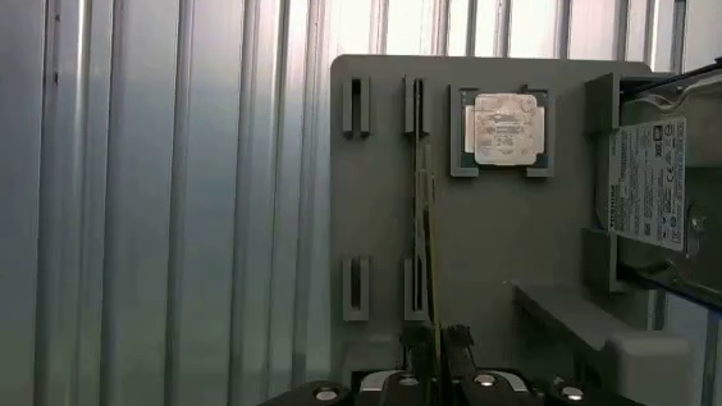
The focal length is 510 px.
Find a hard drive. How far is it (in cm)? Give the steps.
Position in the image: (698, 183)
Edge pixels: (705, 303), (707, 72)
Size in pixels = √((707 - 705)² + (303 - 72)²) = 231 px
Physical size ≈ 10.0 cm
Distance = focal length · physical size / size in pixels = 510 · 10.0 / 231 = 22.1 cm
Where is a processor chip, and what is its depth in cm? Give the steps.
Position in the image: (507, 135)
Edge pixels: (505, 94), (505, 164)
Size in pixels = 164 - 94 = 70 px
Physical size ≈ 4.3 cm
Distance = focal length · physical size / size in pixels = 510 · 4.3 / 70 = 31.3 cm
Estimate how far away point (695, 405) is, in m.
0.342
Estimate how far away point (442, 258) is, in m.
0.316
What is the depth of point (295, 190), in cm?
31.7
